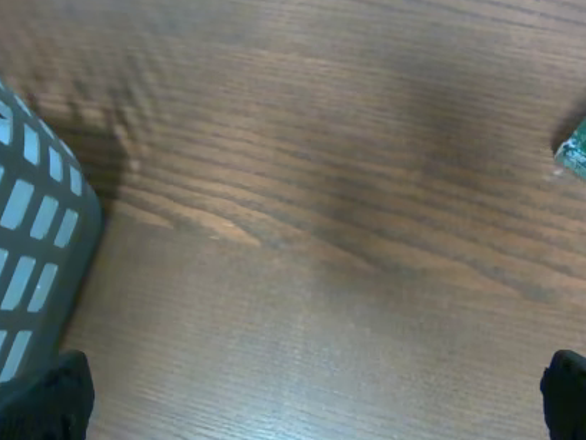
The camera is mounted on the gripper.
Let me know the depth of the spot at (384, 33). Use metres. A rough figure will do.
approximately 0.34 m
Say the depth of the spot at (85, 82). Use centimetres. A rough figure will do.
approximately 36 cm
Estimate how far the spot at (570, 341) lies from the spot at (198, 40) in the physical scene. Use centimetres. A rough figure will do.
approximately 33 cm
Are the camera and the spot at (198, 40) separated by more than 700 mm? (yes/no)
no
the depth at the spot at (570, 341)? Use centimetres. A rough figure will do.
approximately 26 cm
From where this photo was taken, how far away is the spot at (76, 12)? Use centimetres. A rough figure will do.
approximately 38 cm
